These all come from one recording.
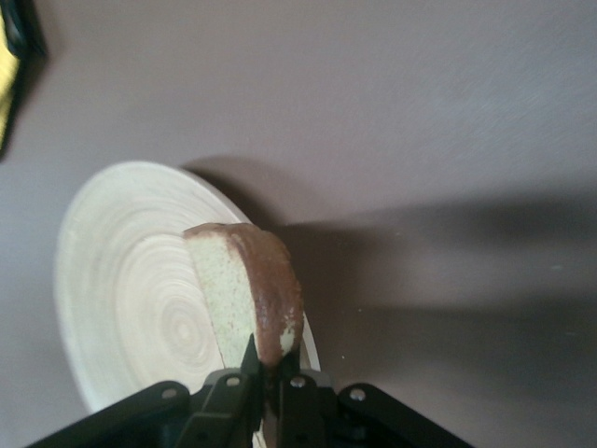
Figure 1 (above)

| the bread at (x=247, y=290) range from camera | 146 millimetres |
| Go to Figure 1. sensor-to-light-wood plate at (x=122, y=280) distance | 345 millimetres |
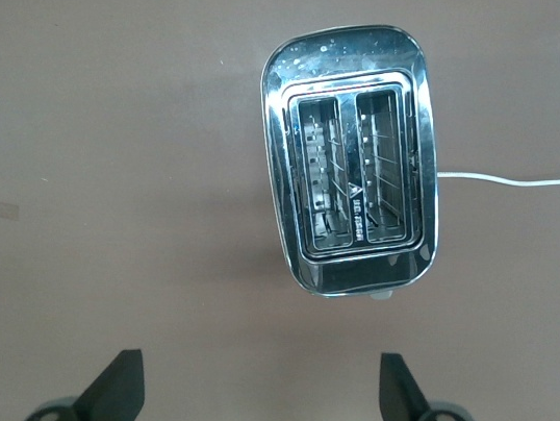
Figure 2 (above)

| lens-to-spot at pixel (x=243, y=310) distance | 597 millimetres |
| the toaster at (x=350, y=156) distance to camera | 369 millimetres |
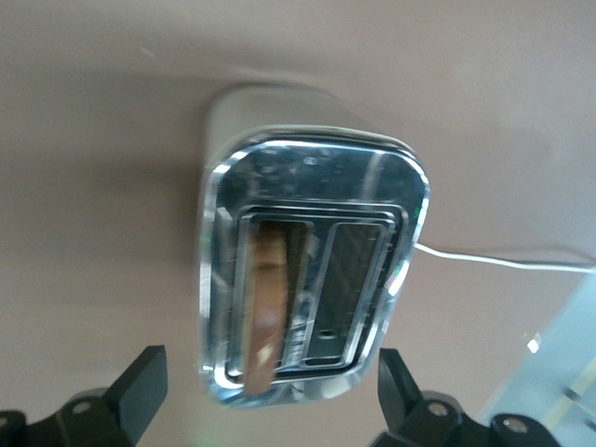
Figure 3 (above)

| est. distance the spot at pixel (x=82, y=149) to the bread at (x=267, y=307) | 262 millimetres |
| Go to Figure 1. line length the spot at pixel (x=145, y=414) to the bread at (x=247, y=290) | 58 millimetres |
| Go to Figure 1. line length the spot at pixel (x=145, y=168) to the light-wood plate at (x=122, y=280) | 138 millimetres |
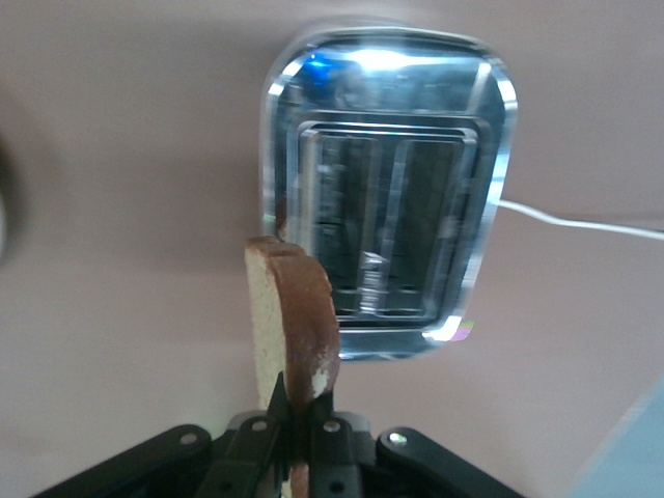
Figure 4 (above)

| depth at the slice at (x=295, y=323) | 139 millimetres |
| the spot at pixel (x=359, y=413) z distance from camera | 655 millimetres |
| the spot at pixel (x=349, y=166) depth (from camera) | 254 millimetres |
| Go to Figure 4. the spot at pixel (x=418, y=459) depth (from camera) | 101 millimetres |
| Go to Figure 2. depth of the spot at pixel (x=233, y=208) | 567 millimetres |
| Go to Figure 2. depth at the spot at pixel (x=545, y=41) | 513 millimetres |
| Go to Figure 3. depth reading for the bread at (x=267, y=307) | 224 millimetres |
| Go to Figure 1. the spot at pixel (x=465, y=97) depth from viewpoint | 186 millimetres |
